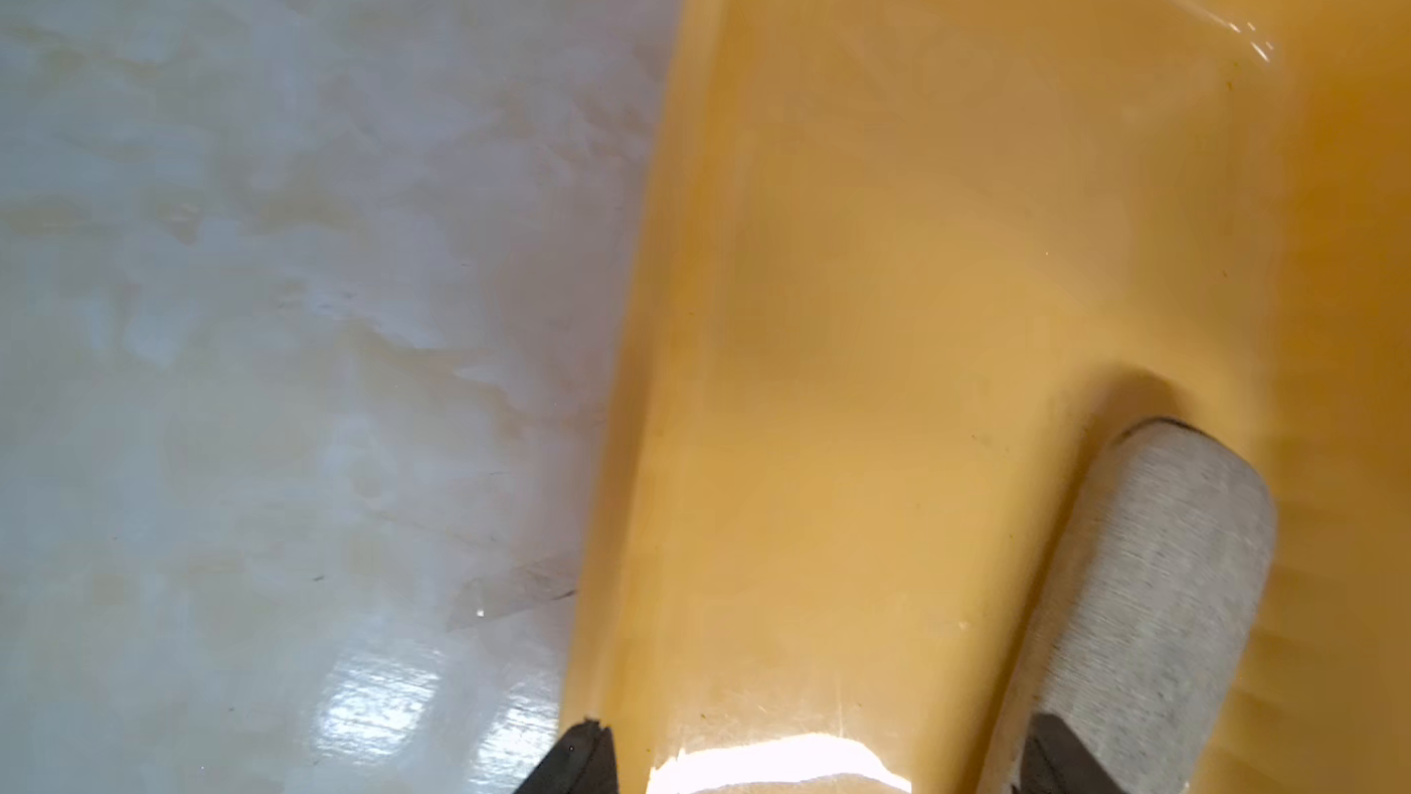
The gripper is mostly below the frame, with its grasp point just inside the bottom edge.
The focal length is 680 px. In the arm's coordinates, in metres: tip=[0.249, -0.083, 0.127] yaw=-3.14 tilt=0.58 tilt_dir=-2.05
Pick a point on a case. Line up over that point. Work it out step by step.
Case: at (1139, 598)
Where the gripper would land: (696, 582)
Gap right in the image ≈ 0.128 m
Gap up in the image ≈ -0.005 m
Image right, in the arm's axes = (cos(yaw), sin(yaw)) = (cos(-3.14), sin(-3.14)) = (-1.000, -0.002)
Image up, in the arm's axes = (-sin(yaw), cos(yaw)) = (0.002, -1.000)
Move = gap right * image right + gap up * image up = 0.128 * (-1.000, -0.002) + (-0.005) * (0.002, -1.000) = (-0.128, 0.005) m
Target = tip + move = (0.249, -0.083) + (-0.128, 0.005) = (0.121, -0.078) m
Length of the move = sqrt((-0.128)^2 + 0.005^2) = 0.128 m
Lined up to begin with (within 0.02 m)? 0.128 >= 0.02, so no
